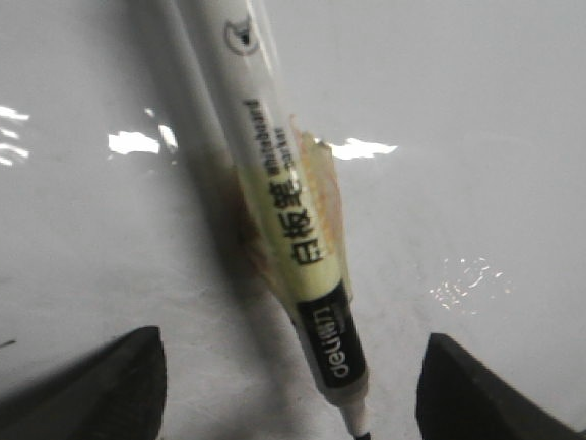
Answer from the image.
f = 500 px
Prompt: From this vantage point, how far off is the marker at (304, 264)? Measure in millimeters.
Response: 109

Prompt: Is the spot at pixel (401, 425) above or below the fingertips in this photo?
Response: below

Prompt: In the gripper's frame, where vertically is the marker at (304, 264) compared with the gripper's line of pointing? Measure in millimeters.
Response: 25 up

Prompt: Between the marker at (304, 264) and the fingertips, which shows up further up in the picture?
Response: the marker at (304, 264)

